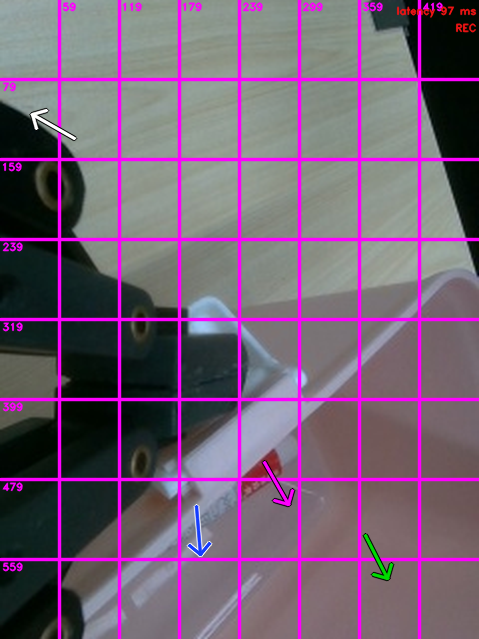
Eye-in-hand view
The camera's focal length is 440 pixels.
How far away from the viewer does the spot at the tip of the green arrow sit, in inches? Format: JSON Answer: {"estimate_in": 8.7}
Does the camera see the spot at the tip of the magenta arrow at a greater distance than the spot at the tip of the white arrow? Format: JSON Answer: {"estimate": true}
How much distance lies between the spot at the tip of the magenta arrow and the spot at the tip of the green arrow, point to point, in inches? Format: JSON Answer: {"estimate_in": 2.6}
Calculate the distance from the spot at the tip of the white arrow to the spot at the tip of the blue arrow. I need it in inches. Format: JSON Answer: {"estimate_in": 8.9}
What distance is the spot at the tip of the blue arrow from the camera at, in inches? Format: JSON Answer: {"estimate_in": 8.8}
